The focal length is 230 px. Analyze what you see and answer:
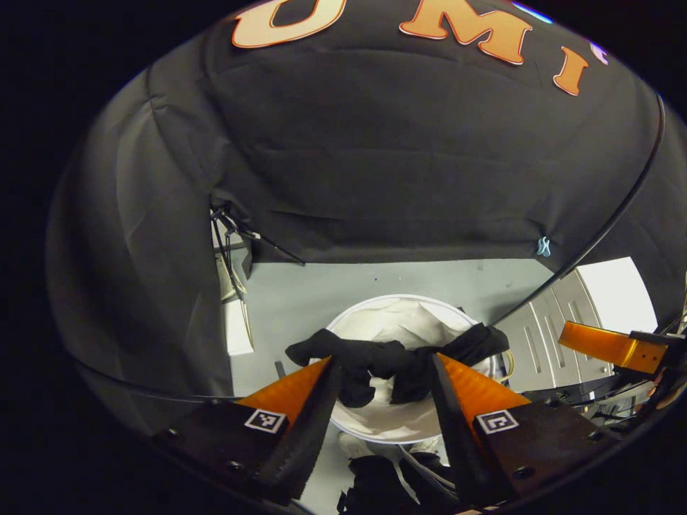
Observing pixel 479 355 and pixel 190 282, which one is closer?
pixel 479 355

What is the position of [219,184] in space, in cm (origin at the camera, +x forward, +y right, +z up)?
(72.5, -47.7, 30.4)

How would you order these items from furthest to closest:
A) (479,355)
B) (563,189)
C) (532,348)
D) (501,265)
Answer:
1. (501,265)
2. (563,189)
3. (532,348)
4. (479,355)

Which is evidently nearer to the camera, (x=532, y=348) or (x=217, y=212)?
(x=532, y=348)

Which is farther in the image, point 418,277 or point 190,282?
point 418,277

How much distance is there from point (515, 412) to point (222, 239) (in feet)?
3.594

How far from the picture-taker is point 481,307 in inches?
37.85

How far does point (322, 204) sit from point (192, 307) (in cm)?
66.7

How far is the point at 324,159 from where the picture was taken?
0.651 metres

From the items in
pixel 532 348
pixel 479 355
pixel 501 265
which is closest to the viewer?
pixel 479 355

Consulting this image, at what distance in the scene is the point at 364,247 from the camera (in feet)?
3.442

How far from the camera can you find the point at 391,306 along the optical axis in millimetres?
576

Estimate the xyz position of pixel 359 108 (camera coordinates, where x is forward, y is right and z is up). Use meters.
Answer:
(0.484, 0.020, 0.447)

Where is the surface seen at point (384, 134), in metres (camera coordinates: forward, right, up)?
(0.554, 0.099, 0.399)

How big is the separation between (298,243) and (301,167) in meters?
0.437

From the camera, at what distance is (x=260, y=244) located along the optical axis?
1052 mm

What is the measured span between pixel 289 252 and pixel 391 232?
0.493 m

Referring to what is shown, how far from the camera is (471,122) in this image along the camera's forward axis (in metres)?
0.471

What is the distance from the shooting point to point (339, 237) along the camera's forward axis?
3.241 feet

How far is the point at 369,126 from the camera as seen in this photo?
21.08 inches

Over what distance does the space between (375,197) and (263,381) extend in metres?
0.935

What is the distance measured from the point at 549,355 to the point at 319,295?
96.9 cm

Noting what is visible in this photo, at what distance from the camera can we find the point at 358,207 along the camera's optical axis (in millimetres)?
830
